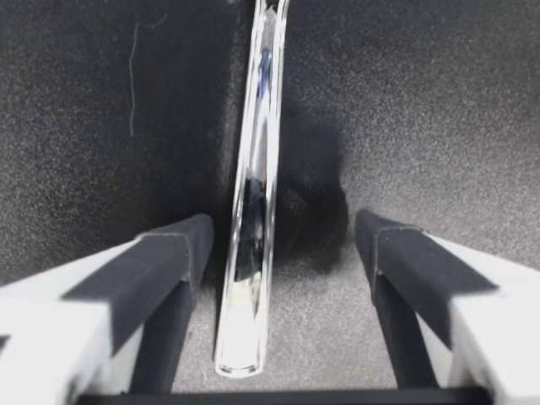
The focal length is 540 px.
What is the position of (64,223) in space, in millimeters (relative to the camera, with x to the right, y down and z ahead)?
(-63, 7, 153)

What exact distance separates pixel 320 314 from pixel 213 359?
0.119 ft

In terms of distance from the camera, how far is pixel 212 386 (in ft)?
0.546

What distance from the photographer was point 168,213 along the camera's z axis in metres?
0.157

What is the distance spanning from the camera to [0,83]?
0.142 metres

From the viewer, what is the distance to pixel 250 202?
0.159 meters

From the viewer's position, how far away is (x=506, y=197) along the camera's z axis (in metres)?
0.176

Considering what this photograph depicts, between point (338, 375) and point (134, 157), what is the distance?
0.096 m

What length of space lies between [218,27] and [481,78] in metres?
0.081

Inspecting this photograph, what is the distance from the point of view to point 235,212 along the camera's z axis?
159 mm

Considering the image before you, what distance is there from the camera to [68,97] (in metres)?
0.146

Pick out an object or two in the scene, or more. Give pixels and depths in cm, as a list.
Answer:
- handle (254, 220): 15.9 cm

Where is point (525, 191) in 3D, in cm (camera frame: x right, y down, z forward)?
(7.8, -0.3, 17.7)

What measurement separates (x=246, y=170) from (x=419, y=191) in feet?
0.181

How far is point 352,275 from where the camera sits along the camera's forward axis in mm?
171
